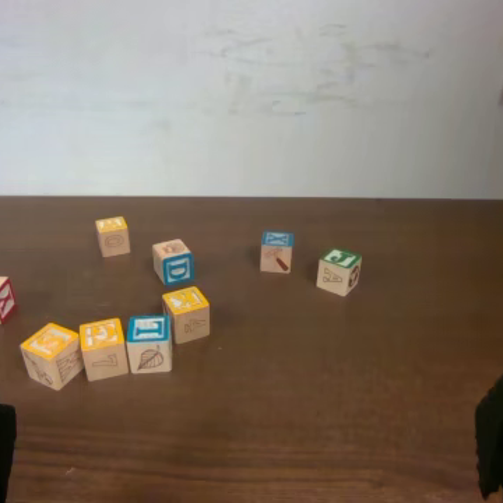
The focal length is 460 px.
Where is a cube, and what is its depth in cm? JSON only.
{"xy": [186, 305], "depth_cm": 36.1}
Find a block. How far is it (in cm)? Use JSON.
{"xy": [52, 356], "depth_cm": 31.0}
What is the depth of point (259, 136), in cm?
58.6
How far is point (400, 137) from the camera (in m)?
0.582
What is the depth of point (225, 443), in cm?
28.5
